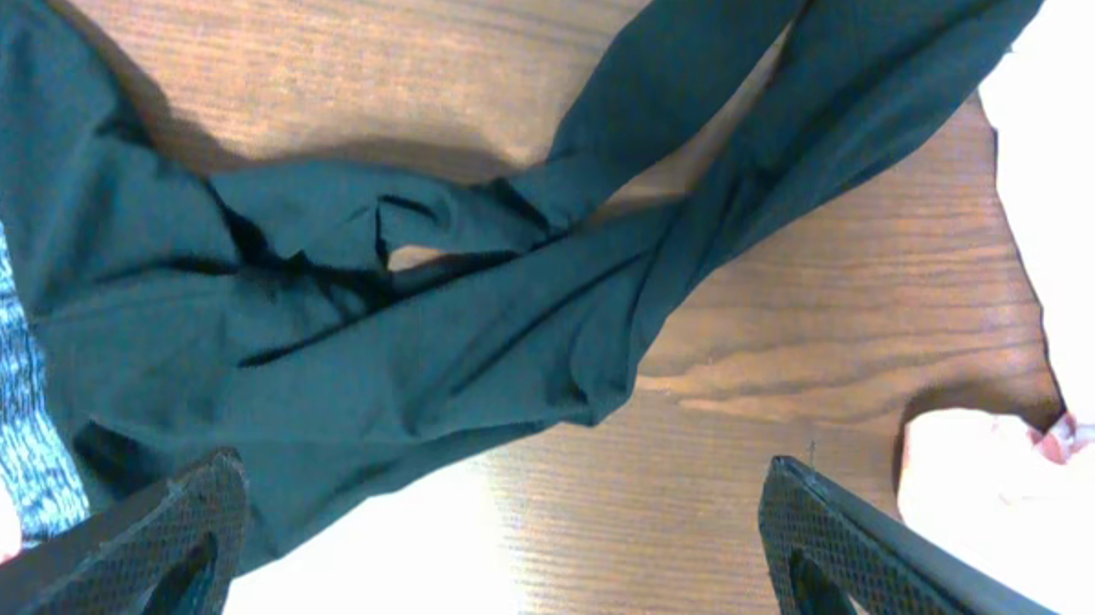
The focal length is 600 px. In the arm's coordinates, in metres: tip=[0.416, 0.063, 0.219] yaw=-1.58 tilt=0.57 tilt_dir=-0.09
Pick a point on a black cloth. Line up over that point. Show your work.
Black cloth: at (235, 332)
Going straight down, the gripper lands at: (484, 407)
Gap right in the image ≈ -0.121 m
Gap up in the image ≈ 0.036 m
Image right, in the arm's axes = (cos(yaw), sin(yaw)) = (cos(-1.58), sin(-1.58)) = (-0.009, -1.000)
Image up, in the arm's axes = (-sin(yaw), cos(yaw)) = (1.000, -0.009)
Move = gap right × image right + gap up × image up = -0.121 × (-0.009, -1.000) + 0.036 × (1.000, -0.009) = (0.037, 0.121) m
Goal = tip + move = (0.416, 0.063) + (0.037, 0.121) = (0.453, 0.184) m
Distance to move = √(0.037² + 0.121²) = 0.127 m
Lined up already (within 0.02 m)? 0.127 ≥ 0.02, so no
